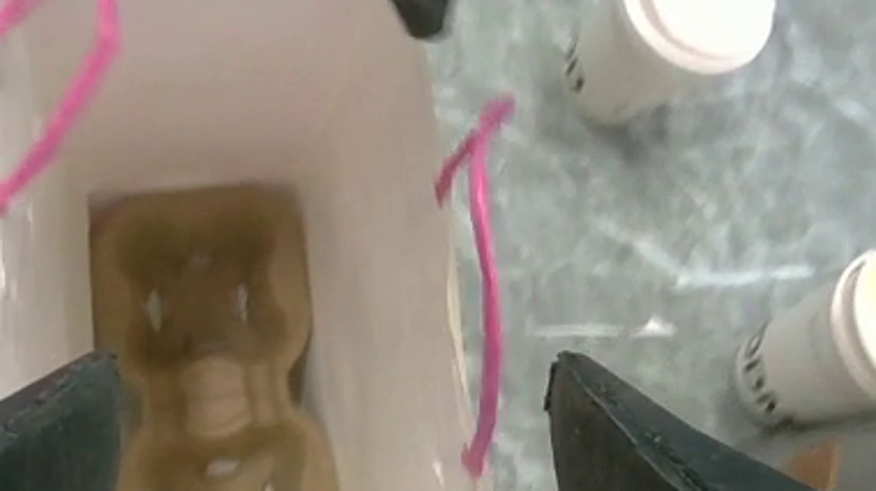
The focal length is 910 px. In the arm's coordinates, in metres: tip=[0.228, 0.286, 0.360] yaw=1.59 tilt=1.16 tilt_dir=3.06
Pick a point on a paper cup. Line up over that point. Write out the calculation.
Paper cup: at (685, 14)
Going straight down, the gripper lands at: (208, 471)
Error right in the picture ~ 0.225 m
Error up in the picture ~ 0.230 m
Picture right, in the arm's axes = (cos(yaw), sin(yaw)) = (cos(1.59), sin(1.59)) = (-0.019, 1.000)
Picture up, in the arm's axes = (-sin(yaw), cos(yaw)) = (-1.000, -0.019)
Move = error right * picture right + error up * picture up = 0.225 * (-0.019, 1.000) + 0.230 * (-1.000, -0.019) = (-0.234, 0.221) m
New position = tip + move = (0.228, 0.286) + (-0.234, 0.221) = (-0.006, 0.507) m
Length of the move = sqrt((-0.234)**2 + 0.221**2) = 0.322 m
Already lined up (within 0.02 m)? 0.322 >= 0.02, so no
